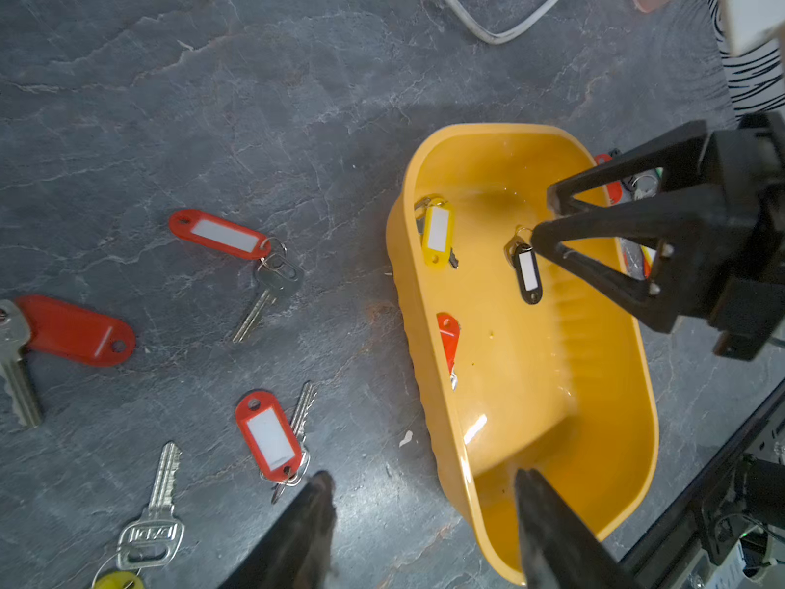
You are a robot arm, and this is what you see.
Q: In gripper-forward terms, how far away is the black tag seen at x=528, y=272 from the tips, in inches?
A: approximately 7.6 inches
Q: Quick one: is the black tag seen at x=528, y=272 leftward of the tool tip? Write 1 for yes and 0 for no.
A: 0
